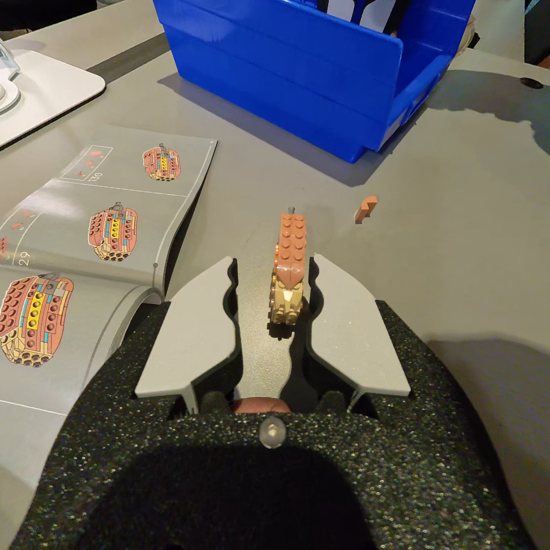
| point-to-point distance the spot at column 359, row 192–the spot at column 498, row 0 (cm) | 126.5 |
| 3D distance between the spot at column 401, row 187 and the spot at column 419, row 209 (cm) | 3.1 |
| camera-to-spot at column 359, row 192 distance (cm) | 23.0 |
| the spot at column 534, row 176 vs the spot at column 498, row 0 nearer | spot at column 534, row 176 |
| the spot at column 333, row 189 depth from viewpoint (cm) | 23.1 |
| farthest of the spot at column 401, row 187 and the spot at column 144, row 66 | spot at column 144, row 66 |
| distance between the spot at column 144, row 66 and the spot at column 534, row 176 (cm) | 50.7 |
